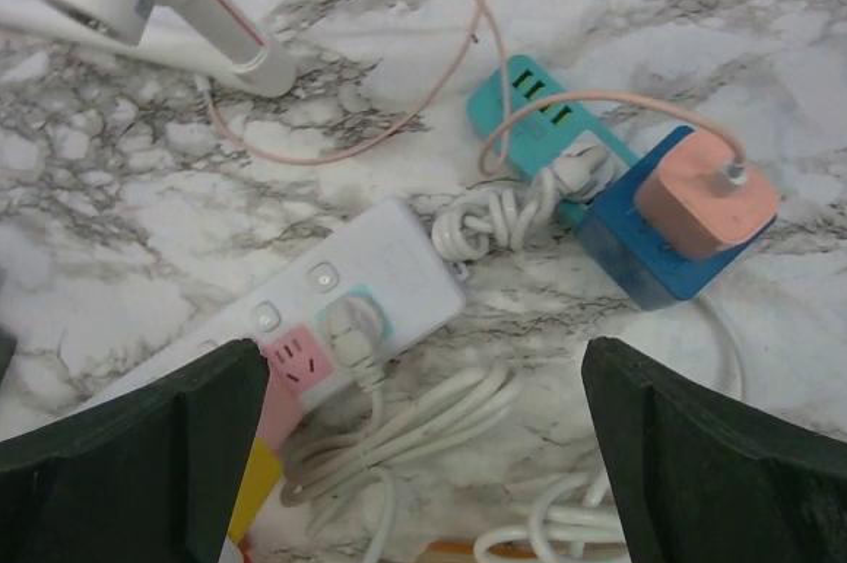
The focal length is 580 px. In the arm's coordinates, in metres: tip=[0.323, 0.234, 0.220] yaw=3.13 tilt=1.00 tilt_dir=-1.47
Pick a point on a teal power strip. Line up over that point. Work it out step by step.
Teal power strip: at (551, 129)
Spot straight below the gripper: (493, 348)
Offset right in the image ≈ 0.038 m
Offset up in the image ≈ 0.121 m
Image right, in the arm's axes = (cos(yaw), sin(yaw)) = (cos(3.13), sin(3.13)) = (-1.000, 0.012)
Image up, in the arm's axes = (-sin(yaw), cos(yaw)) = (-0.012, -1.000)
Move = offset right × image right + offset up × image up = 0.038 × (-1.000, 0.012) + 0.121 × (-0.012, -1.000) = (-0.039, -0.121) m
Goal = tip + move = (0.323, 0.234) + (-0.039, -0.121) = (0.284, 0.113) m
Distance to move = √((-0.039)² + (-0.121)²) = 0.127 m
Lined up before moving (within 0.02 m)? 0.127 ≥ 0.02, so no
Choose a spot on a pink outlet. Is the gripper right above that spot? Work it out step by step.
Pink outlet: at (294, 355)
Spot straight below the gripper: (493, 348)
Offset right in the image ≈ -0.112 m
Offset up in the image ≈ -0.003 m
Image right, in the arm's axes = (cos(yaw), sin(yaw)) = (cos(3.13), sin(3.13)) = (-1.000, 0.012)
Image up, in the arm's axes = (-sin(yaw), cos(yaw)) = (-0.012, -1.000)
Move = offset right × image right + offset up × image up = -0.112 × (-1.000, 0.012) + (-0.003) × (-0.012, -1.000) = (0.112, 0.002) m
Goal = tip + move = (0.323, 0.234) + (0.112, 0.002) = (0.435, 0.236) m
Distance to move = √(0.112² + 0.002²) = 0.112 m
Lined up (within 0.02 m)? 0.112 ≥ 0.02, so no
